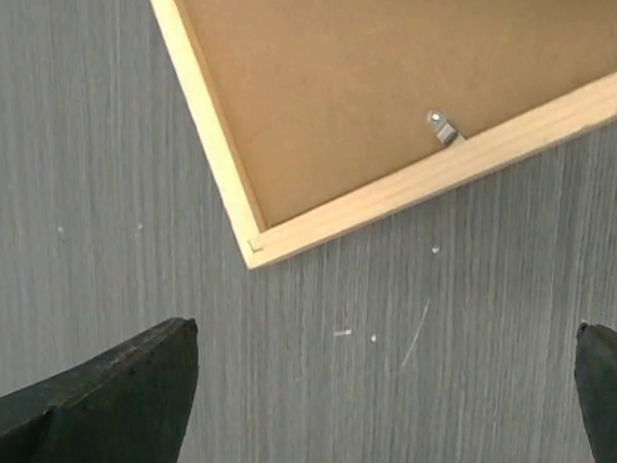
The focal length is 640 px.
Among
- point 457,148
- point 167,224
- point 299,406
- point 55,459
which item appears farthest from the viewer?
point 167,224

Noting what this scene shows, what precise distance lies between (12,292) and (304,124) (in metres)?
0.270

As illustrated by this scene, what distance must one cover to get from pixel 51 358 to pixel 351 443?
0.236 metres

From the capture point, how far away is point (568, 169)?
0.814 feet

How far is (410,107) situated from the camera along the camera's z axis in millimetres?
282

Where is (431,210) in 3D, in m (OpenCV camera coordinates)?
(0.056, -0.009, 0.284)

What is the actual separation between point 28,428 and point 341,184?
23.0cm

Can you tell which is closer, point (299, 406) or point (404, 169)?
point (404, 169)

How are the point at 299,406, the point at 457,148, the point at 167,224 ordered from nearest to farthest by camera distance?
the point at 457,148, the point at 299,406, the point at 167,224

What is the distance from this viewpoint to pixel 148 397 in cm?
12.4

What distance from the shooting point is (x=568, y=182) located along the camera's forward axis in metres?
0.249

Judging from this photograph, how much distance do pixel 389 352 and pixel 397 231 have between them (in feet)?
0.195

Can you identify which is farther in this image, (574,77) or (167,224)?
(167,224)

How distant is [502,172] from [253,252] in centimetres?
13.1

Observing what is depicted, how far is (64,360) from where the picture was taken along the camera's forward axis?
1.468 feet

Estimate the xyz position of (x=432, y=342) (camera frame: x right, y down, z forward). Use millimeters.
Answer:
(58, 52, 291)

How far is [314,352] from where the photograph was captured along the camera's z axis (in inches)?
13.01

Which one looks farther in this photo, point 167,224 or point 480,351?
point 167,224

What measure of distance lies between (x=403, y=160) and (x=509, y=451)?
140mm

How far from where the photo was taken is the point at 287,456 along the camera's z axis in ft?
1.145

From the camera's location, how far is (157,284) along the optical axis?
15.30 inches

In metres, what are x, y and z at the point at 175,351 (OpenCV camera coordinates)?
(-0.028, 0.025, 0.139)

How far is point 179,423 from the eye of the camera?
14.2 centimetres
